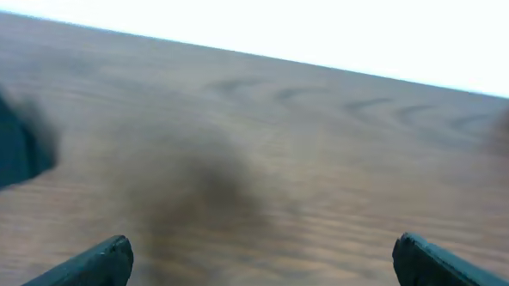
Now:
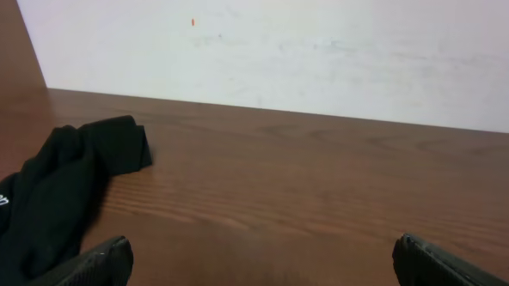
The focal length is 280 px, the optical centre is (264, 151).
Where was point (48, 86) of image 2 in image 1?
out of view
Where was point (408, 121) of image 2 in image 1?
[390, 74]
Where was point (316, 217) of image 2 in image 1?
[284, 245]
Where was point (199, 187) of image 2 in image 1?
[132, 205]
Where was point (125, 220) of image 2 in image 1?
[22, 281]
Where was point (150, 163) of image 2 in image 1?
[54, 163]
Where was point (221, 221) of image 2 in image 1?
[165, 265]
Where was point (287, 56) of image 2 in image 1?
out of view
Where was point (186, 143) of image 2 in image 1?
[107, 118]
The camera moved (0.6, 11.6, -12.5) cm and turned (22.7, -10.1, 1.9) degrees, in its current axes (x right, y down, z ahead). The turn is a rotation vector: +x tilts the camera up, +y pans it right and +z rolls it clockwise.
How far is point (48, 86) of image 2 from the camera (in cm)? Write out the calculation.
In image 1: out of view, so can't triangulate
Depth ≈ 64.3 cm
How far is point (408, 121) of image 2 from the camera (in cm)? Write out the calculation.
In image 1: (390, 74)
Lens distortion: small
Without the rotation = (390, 74) rotated by (-22.7, 10.1, -1.9) degrees = (449, 180)
Disparity in y = 180 - 121 = 59 px
Pixels from centre = 180 - 151 = 29 px
Depth = (focal length * move down - pixels from centre * move ahead) / disparity = (280 * 11.6 - 29 * (-12.5)) / 59 = (3248 - (-362.5)) / 59 = 3610.5 / 59 = 61.2 cm
